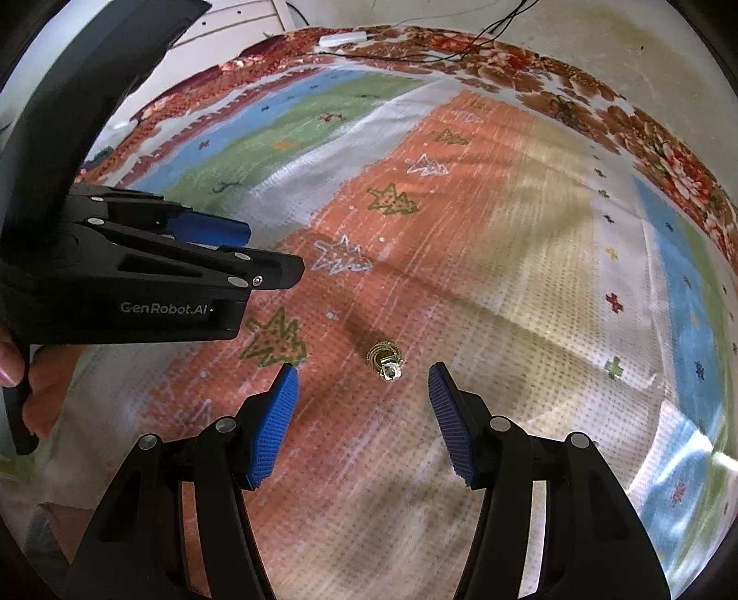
Question: Which is nearer to the camera, would you say: the spot at 319,378 or the spot at 155,236?
Answer: spot at 155,236

Question: Tell me the distance from the camera to the spot at 478,517. Use m. Roughly is fine. Just the number.
Answer: 0.10

Question: From where this photo was taken, how far away is the spot at 327,310 in m? Roughly is fine. Just the number.
Answer: 0.16

Question: Looking at this photo, is the spot at 224,436 or the spot at 338,116 farther from where the picture was taken?
Answer: spot at 338,116

Question: Where along the depth axis is the spot at 212,152, counting from the camera in m? Roughly is fine. Just the number.
Answer: 0.26

